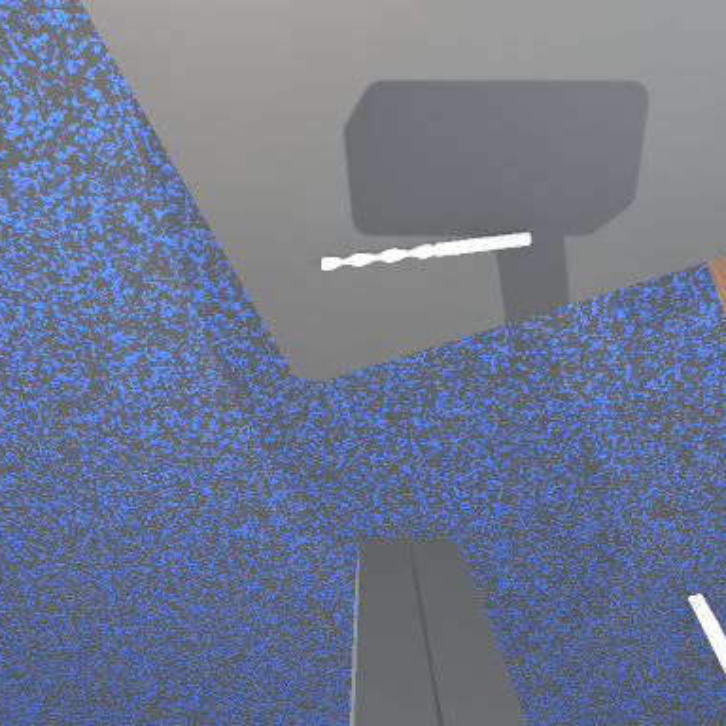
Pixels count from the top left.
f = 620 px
how far till the fingertips are even with the drill bit
In cm, please. A rough figure will do.
=> 10
how far till the fingertips are even with pixel (535, 17)
In cm, please. A rough figure will do.
=> 10
how far till the fingertips are even with pixel (717, 212)
In cm, please. A rough figure will do.
=> 10
how far till the fingertips are even with pixel (556, 174)
In cm, please. A rough figure will do.
=> 10
To center the gripper on the drill bit, go left or right?
=> right
